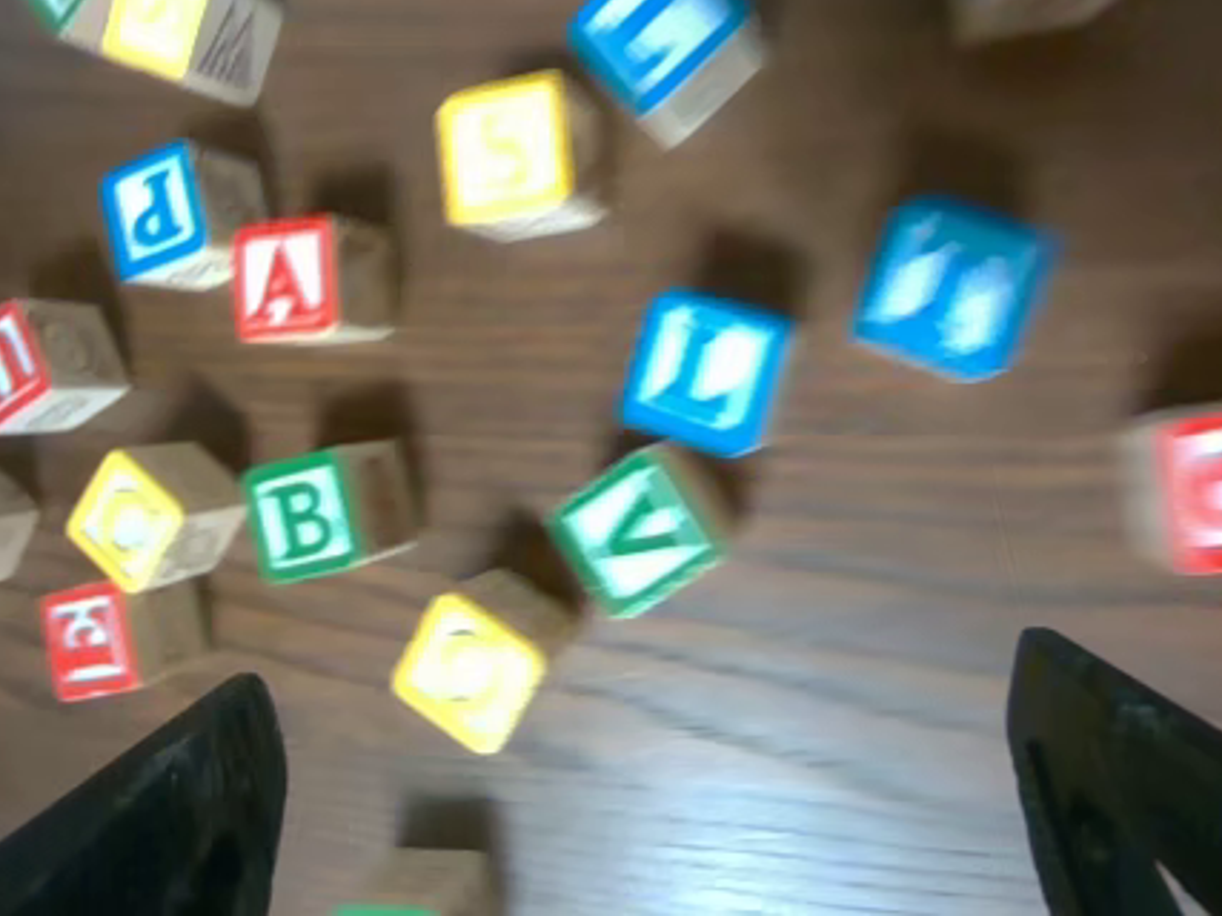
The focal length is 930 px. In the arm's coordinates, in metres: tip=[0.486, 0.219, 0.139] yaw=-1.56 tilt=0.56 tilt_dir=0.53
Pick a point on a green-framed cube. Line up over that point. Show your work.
Green-framed cube: at (639, 530)
Spot straight below the gripper: (785, 567)
Offset right in the picture ≈ -0.029 m
Offset up in the picture ≈ 0.010 m
Picture right, in the arm's axes = (cos(yaw), sin(yaw)) = (cos(-1.56), sin(-1.56)) = (0.011, -1.000)
Picture up, in the arm's axes = (-sin(yaw), cos(yaw)) = (1.000, 0.011)
Move = offset right * picture right + offset up * picture up = -0.029 * (0.011, -1.000) + 0.010 * (1.000, 0.011) = (0.010, 0.029) m
Target = tip + move = (0.486, 0.219) + (0.010, 0.029) = (0.496, 0.248) m
Distance to move = sqrt(0.010^2 + 0.029^2) = 0.031 m
Lined up already (within 0.02 m)? 0.031 >= 0.02, so no
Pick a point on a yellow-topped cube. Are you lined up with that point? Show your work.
Yellow-topped cube: at (155, 519)
Spot straight below the gripper: (785, 567)
Offset right in the picture ≈ -0.163 m
Offset up in the picture ≈ 0.008 m
Picture right, in the arm's axes = (cos(yaw), sin(yaw)) = (cos(-1.56), sin(-1.56)) = (0.011, -1.000)
Picture up, in the arm's axes = (-sin(yaw), cos(yaw)) = (1.000, 0.011)
Move = offset right * picture right + offset up * picture up = -0.163 * (0.011, -1.000) + 0.008 * (1.000, 0.011) = (0.006, 0.163) m
Target = tip + move = (0.486, 0.219) + (0.006, 0.163) = (0.492, 0.382) m
Distance to move = sqrt(0.006^2 + 0.163^2) = 0.163 m
Lined up (within 0.02 m)? 0.163 >= 0.02, so no
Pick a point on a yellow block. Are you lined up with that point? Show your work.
Yellow block: at (467, 674)
Spot straight below the gripper: (785, 567)
Offset right in the picture ≈ -0.071 m
Offset up in the picture ≈ -0.025 m
Picture right, in the arm's axes = (cos(yaw), sin(yaw)) = (cos(-1.56), sin(-1.56)) = (0.011, -1.000)
Picture up, in the arm's axes = (-sin(yaw), cos(yaw)) = (1.000, 0.011)
Move = offset right * picture right + offset up * picture up = -0.071 * (0.011, -1.000) + (-0.025) * (1.000, 0.011) = (-0.026, 0.071) m
Target = tip + move = (0.486, 0.219) + (-0.026, 0.071) = (0.460, 0.290) m
Distance to move = sqrt((-0.026)^2 + 0.071^2) = 0.076 m
Lined up (within 0.02 m)? 0.076 >= 0.02, so no
